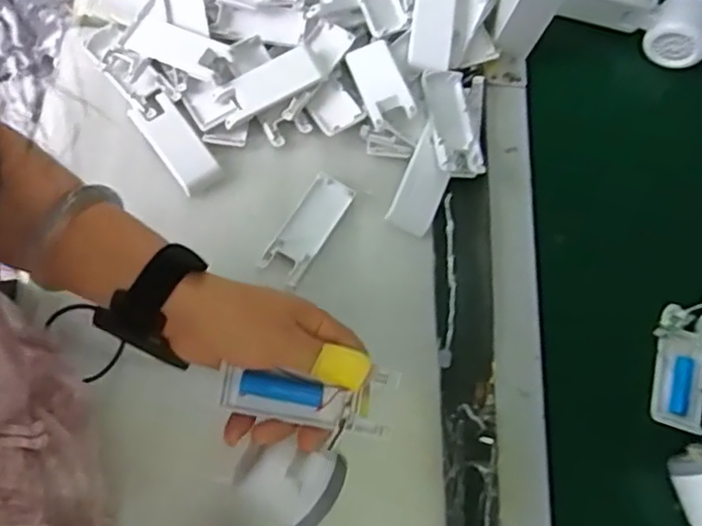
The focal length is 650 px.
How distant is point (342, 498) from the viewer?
0.521 m

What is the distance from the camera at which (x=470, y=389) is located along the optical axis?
564mm

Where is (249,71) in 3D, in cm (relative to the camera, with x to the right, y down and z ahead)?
(-9.3, -17.6, 58.6)

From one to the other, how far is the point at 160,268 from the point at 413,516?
0.944 ft

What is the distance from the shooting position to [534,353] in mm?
588

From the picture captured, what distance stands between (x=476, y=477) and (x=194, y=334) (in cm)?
28.7

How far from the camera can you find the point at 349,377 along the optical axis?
374mm

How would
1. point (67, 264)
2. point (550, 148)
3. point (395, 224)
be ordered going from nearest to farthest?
point (67, 264) → point (395, 224) → point (550, 148)

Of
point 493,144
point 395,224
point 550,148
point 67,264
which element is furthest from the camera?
point 550,148

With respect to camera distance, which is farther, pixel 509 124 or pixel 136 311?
pixel 509 124

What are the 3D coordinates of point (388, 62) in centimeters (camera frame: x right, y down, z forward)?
(3.4, -18.3, 59.4)

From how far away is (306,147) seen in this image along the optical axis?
60.1cm

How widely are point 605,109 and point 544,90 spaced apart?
78mm

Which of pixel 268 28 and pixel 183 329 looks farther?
pixel 268 28

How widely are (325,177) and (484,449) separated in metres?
0.266

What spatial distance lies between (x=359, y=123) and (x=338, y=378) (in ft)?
0.979

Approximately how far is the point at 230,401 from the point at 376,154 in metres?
0.296

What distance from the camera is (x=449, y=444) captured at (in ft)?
1.794

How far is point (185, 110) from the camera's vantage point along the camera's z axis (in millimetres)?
587

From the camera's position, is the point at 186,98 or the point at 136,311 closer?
the point at 136,311

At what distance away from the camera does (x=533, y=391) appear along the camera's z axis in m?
0.574

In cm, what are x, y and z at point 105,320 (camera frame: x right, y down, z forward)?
(-15.8, 3.7, 40.7)

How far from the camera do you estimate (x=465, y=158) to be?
0.589 meters
